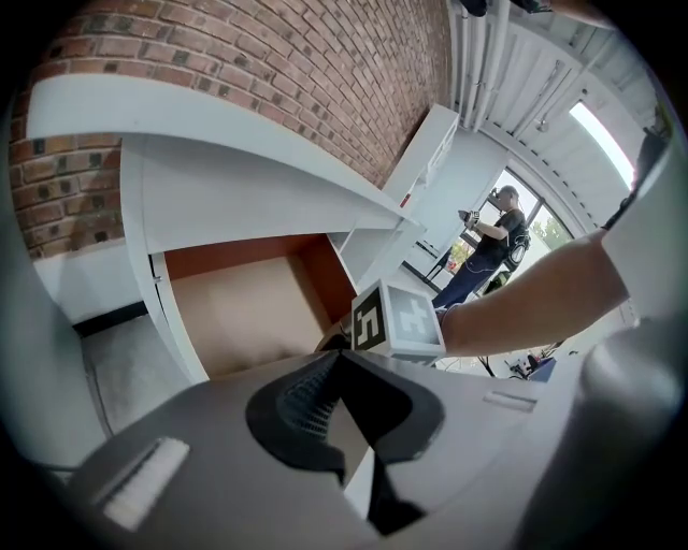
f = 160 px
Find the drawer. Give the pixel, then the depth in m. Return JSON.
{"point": [243, 312], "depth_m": 0.228}

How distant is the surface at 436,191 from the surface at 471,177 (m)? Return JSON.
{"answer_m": 0.645}

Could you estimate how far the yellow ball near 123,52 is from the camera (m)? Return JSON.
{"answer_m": null}

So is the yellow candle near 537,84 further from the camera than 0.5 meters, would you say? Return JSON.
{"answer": null}

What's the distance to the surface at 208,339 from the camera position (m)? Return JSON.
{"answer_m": 0.170}

